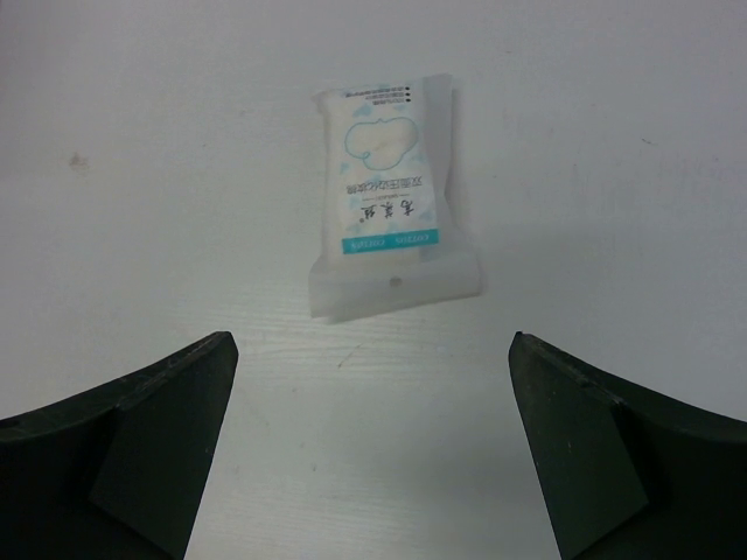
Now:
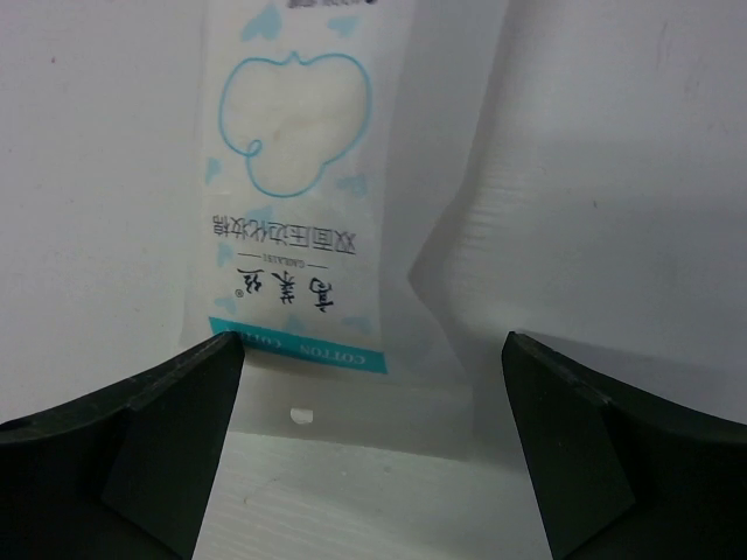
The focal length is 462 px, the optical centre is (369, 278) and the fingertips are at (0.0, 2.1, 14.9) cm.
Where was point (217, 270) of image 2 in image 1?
[349, 211]
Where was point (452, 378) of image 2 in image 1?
[466, 247]
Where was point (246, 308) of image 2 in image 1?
[365, 227]
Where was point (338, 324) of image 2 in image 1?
[415, 219]
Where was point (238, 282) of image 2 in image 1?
[361, 215]
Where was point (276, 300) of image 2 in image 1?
[382, 218]
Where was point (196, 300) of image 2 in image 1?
[333, 232]
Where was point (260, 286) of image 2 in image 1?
[374, 213]
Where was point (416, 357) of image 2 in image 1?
[450, 235]
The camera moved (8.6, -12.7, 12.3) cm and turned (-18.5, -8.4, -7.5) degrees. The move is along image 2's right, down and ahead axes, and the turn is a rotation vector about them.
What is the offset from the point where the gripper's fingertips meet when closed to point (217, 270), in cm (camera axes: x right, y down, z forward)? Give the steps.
Same point in image 1: (349, 211)
Lens distortion: small
Corrected for the turn = (349, 211) rotated by (18.5, 8.4, 7.5) degrees = (439, 47)
Parallax in y = 47 - 270 = -223 px
Pixels from centre = 47 - 278 = -231 px
Depth = (focal length * move down - pixels from centre * move ahead) / parallax = (462 * (-12.7) - (-231) * 12.3) / (-223) = (-5867.4 - (-2841.3)) / (-223) = -3026.1 / (-223) = 13.6 cm
Right of the camera = (x - centre x) * depth / focal length = (217 - 369) * 13.6 / 462 = -4.5 cm
Down from the camera = (y - centre y) * depth / focal length = (270 - 278) * 13.6 / 462 = -0.2 cm
Offset = (right, down, depth) - fingertips = (-4.5, -0.2, 13.6) - (0.0, 2.1, 14.9) = (-4.5, -2.3, -1.3) cm
Is that point where the fingertips would close? no
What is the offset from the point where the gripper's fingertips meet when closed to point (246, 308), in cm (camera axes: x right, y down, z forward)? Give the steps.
Same point in image 1: (365, 227)
Lens distortion: small
Corrected for the turn = (365, 227) rotated by (18.5, 8.4, 7.5) degrees = (454, 68)
Parallax in y = 68 - 308 = -240 px
Pixels from centre = 68 - 278 = -210 px
Depth = (focal length * move down - pixels from centre * move ahead) / parallax = (462 * (-12.7) - (-210) * 12.3) / (-240) = (-5867.4 - (-2583)) / (-240) = -3284.4 / (-240) = 13.7 cm
Right of the camera = (x - centre x) * depth / focal length = (246 - 369) * 13.7 / 462 = -3.6 cm
Down from the camera = (y - centre y) * depth / focal length = (308 - 278) * 13.7 / 462 = 0.9 cm
Offset = (right, down, depth) - fingertips = (-3.6, 0.9, 13.7) - (0.0, 2.1, 14.9) = (-3.6, -1.2, -1.2) cm
Is that point where the fingertips would close? maybe
